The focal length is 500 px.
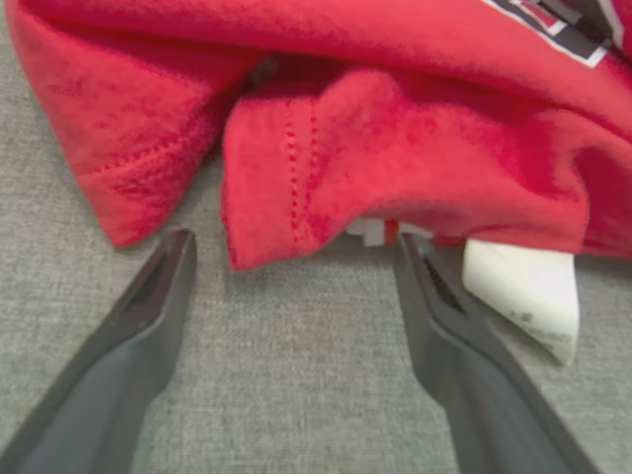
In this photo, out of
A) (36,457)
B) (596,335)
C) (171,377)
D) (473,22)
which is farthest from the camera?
(596,335)

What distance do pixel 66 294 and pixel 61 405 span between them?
0.04 metres

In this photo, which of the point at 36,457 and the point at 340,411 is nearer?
the point at 36,457

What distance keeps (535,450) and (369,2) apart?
0.08 metres

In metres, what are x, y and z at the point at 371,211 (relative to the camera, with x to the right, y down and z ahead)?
(0.011, -0.005, 0.104)

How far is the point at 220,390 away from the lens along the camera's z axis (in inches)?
3.76

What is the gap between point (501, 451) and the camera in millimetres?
67

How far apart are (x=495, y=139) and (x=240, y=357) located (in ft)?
0.24

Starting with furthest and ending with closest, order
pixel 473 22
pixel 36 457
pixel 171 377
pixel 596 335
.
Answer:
pixel 596 335 > pixel 473 22 > pixel 171 377 > pixel 36 457

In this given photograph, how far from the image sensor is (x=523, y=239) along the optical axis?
117mm

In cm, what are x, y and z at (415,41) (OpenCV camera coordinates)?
(2.0, -3.9, 9.9)

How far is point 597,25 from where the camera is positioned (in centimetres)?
13.9

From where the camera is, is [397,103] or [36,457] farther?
[397,103]

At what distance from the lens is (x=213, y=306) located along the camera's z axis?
106 mm

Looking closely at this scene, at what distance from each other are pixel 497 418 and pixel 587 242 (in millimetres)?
82

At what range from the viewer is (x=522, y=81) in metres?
0.11

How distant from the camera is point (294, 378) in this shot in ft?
0.33

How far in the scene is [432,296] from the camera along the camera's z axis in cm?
8.8

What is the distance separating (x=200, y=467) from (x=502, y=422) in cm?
5.1

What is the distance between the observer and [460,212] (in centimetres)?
10.9

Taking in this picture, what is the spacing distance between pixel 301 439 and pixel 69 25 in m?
0.09

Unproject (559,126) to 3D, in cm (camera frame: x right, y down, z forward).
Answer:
(5.3, -2.4, 11.1)

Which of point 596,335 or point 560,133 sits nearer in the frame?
point 560,133
